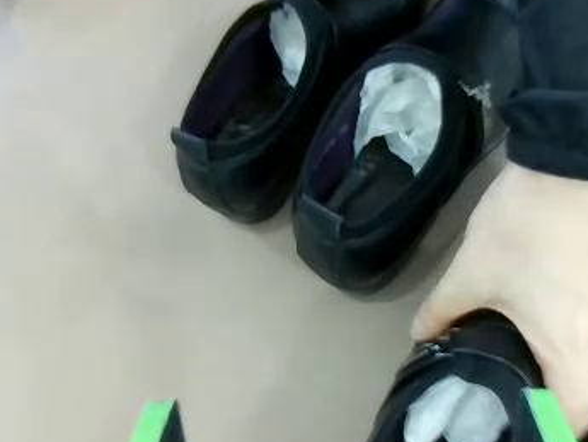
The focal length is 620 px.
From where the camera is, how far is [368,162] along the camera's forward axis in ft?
1.240

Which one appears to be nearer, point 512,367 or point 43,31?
point 512,367

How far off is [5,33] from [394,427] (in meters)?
0.514

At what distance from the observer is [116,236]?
1.456 feet

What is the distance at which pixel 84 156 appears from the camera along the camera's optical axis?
0.475 meters

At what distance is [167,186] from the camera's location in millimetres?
448

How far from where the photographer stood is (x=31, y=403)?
0.418 m

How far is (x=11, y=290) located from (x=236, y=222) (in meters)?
0.193

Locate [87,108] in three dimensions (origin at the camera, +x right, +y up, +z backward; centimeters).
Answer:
(-17.1, 9.3, -49.0)

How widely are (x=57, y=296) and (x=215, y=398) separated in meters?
0.149

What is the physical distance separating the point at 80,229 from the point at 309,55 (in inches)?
8.87

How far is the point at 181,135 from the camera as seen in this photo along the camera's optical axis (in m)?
0.343

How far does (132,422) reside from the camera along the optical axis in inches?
15.62

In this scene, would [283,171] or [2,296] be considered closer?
[283,171]

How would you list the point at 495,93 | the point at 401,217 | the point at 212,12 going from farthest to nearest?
the point at 212,12, the point at 495,93, the point at 401,217

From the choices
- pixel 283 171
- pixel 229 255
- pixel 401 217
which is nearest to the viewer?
pixel 401 217

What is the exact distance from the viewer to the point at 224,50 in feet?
1.259

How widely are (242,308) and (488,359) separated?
19.7cm

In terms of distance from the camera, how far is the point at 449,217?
393mm

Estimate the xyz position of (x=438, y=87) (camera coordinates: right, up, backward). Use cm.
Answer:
(7.7, 7.2, -32.2)

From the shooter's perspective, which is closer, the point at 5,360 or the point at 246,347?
the point at 246,347

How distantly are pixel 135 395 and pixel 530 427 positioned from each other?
0.332 m

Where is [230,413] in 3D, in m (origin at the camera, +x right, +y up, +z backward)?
(-0.042, -0.123, -0.384)
